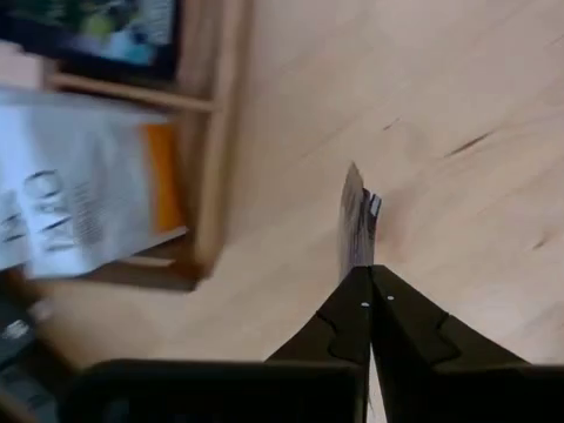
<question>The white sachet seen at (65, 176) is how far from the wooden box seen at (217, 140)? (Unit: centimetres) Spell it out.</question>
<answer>six centimetres</answer>
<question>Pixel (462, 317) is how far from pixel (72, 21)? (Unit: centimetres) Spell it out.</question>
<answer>twenty-seven centimetres</answer>
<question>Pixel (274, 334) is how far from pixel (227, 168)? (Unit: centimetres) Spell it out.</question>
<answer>eleven centimetres</answer>
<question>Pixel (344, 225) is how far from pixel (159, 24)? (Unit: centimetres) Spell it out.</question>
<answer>fourteen centimetres</answer>
